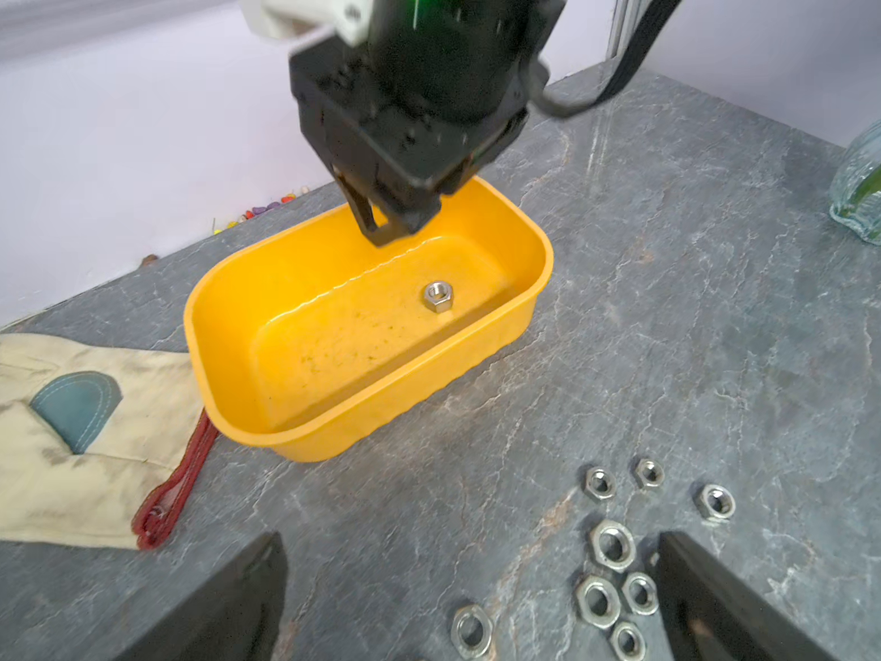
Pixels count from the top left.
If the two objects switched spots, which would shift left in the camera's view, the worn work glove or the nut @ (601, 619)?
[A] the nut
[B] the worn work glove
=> A
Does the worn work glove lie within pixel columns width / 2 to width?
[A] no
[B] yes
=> A
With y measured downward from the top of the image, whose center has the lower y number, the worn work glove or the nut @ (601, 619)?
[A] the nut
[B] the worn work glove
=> B
